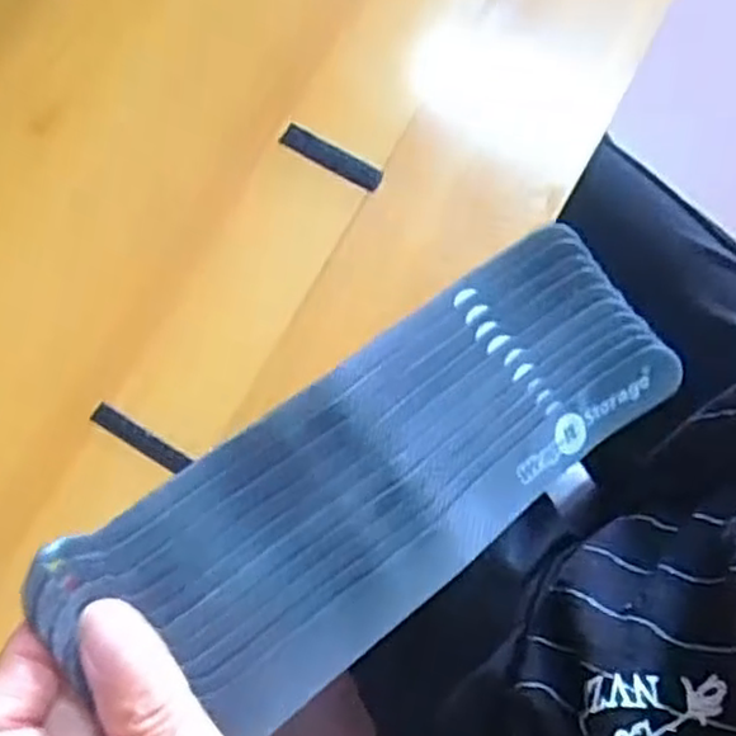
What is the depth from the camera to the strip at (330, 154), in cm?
36.3
